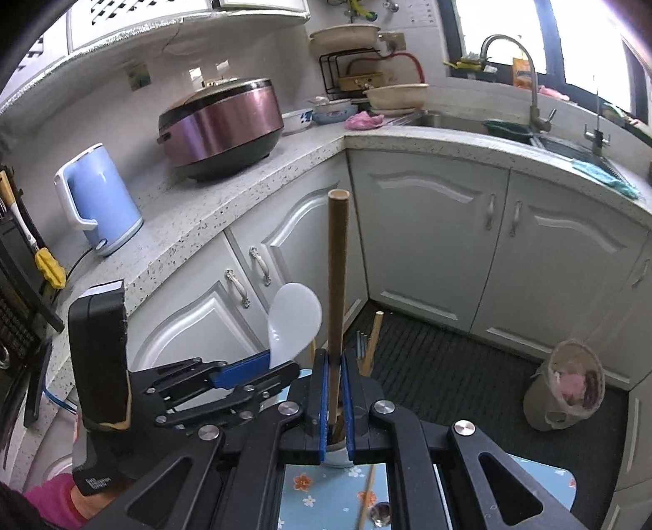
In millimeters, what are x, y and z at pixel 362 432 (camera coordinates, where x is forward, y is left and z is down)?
(66, -11, 51)

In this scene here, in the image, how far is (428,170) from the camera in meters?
0.602

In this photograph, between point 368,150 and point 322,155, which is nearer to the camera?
point 322,155

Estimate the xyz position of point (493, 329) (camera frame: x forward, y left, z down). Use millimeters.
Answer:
(784, -622, 223)

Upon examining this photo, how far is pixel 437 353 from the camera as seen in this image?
2.970 ft

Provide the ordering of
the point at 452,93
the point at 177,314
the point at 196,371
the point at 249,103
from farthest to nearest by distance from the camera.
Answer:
the point at 452,93, the point at 249,103, the point at 177,314, the point at 196,371

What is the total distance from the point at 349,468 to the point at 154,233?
53.9cm

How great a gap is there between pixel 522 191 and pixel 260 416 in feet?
2.212

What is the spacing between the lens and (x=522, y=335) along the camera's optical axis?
705 mm

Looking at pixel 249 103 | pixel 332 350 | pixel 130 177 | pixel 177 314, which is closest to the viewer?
pixel 332 350

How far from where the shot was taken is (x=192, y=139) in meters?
0.464

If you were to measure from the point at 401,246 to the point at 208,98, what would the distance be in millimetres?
703

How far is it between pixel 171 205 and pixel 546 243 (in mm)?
957

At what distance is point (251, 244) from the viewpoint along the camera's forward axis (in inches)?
20.57

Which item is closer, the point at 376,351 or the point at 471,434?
the point at 471,434

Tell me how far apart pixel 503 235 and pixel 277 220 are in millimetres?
585

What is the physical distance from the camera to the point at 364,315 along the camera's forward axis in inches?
43.09

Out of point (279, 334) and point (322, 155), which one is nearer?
point (279, 334)

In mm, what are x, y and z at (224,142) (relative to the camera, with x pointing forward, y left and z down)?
(472, 212, -265)

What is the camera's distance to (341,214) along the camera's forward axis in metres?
0.071

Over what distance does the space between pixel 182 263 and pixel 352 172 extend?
0.560 meters

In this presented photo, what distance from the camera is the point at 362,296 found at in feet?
3.458

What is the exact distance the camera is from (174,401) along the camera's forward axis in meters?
0.146
